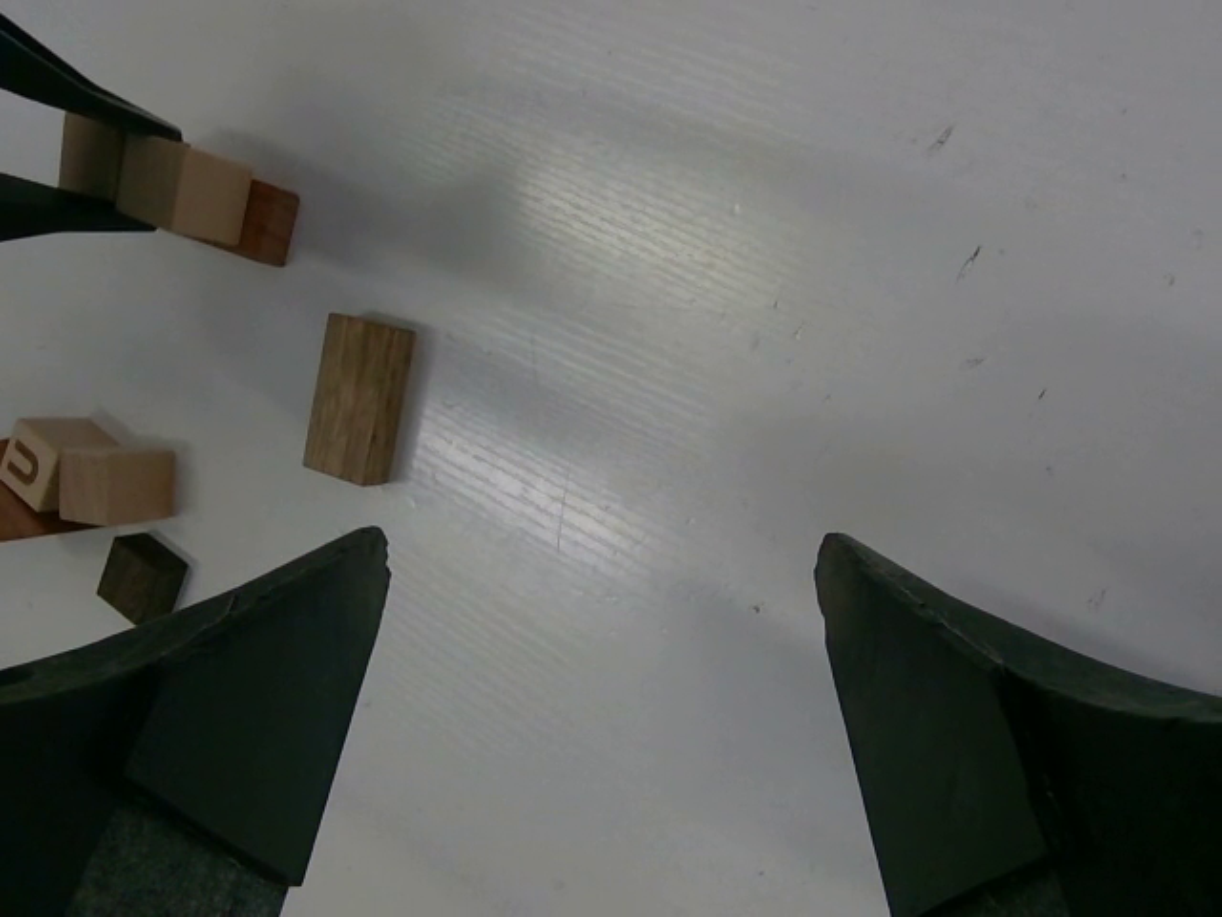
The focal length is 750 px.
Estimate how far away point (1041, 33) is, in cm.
20.4
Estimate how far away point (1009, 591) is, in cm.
21.4
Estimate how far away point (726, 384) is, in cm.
23.9
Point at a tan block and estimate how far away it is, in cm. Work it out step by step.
Location: (176, 186)
Opposite edges: (172, 230), (194, 149)
Size in pixels = sqrt((194 - 172)^2 + (230 - 149)^2) = 84 px
Real size: about 2.9 cm
Distance from the camera = focal length * real size / size in pixels = 750 * 2.9 / 84 = 25.9 cm
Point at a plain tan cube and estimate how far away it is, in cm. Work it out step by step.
Location: (117, 486)
Opposite edges: (117, 447), (117, 524)
Size in pixels = 524 - 447 = 77 px
Real size: about 3.1 cm
Distance from the camera = focal length * real size / size in pixels = 750 * 3.1 / 77 = 30.2 cm
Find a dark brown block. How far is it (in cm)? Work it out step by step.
Location: (142, 577)
Opposite edges: (129, 619), (155, 540)
Size in pixels = sqrt((155 - 129)^2 + (619 - 540)^2) = 83 px
Real size: about 3.5 cm
Distance from the camera = focal length * real size / size in pixels = 750 * 3.5 / 83 = 31.6 cm
